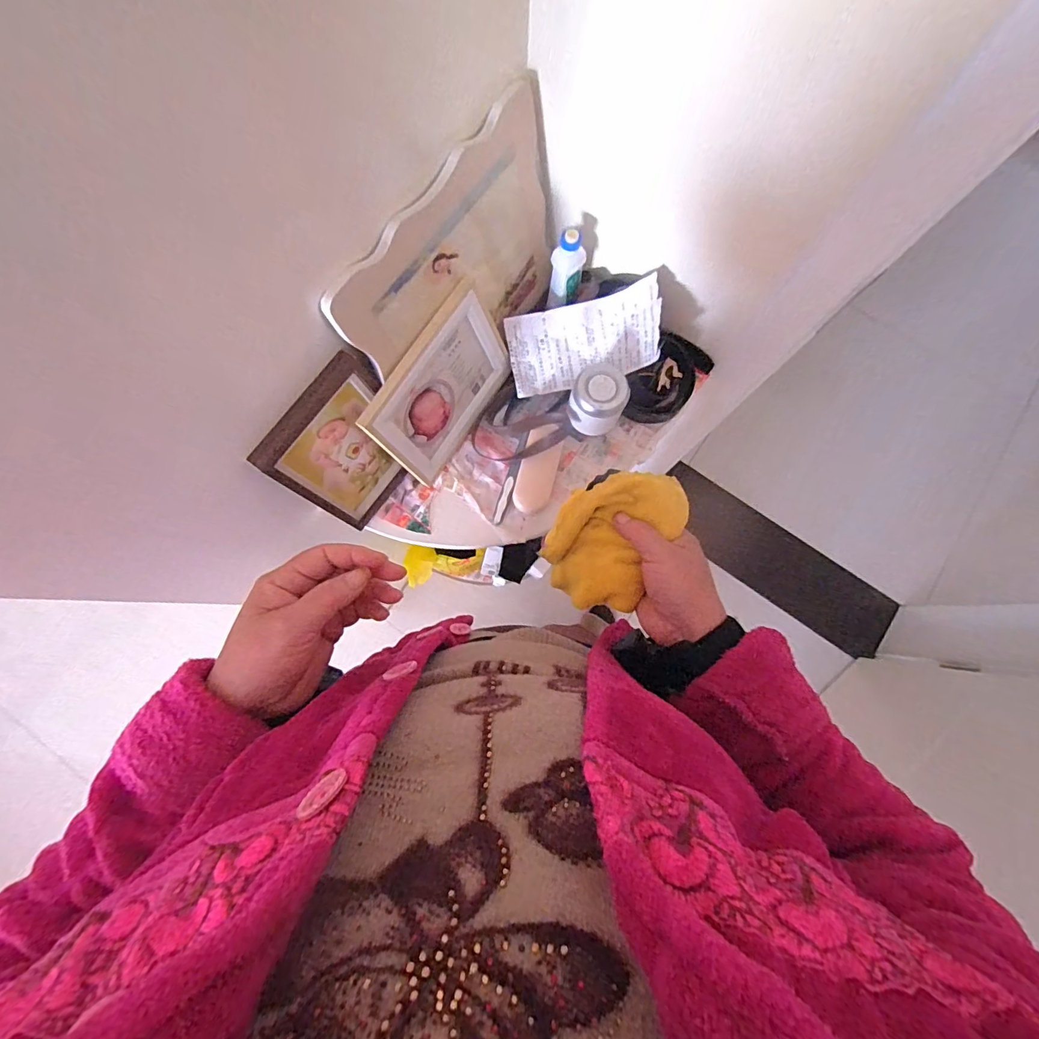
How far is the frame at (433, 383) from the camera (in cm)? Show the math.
Endpoints: (490, 316), (390, 456)
Actual span ≈ 21.8 cm
Span in the image = √((490 − 390)² + (456 − 316)²) = 172 px
Focal length ≈ 480 px
Depth = focal length × actual span / span in the image = 480 × 21.8 / 172 = 60.8 cm
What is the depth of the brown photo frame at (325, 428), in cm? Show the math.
Endpoints: (366, 359), (266, 476)
Actual span ≈ 18.3 cm
Span in the image = √((366 − 266)² + (476 − 359)²) = 154 px
Depth = focal length × actual span / span in the image = 480 × 18.3 / 154 = 57.0 cm
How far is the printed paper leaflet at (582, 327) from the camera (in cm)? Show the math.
Endpoints: (510, 364), (660, 317)
Actual span ≈ 21.0 cm
Span in the image = √((660 − 510)² + (364 − 317)²) = 157 px
Depth = focal length × actual span / span in the image = 480 × 21.0 / 157 = 64.2 cm
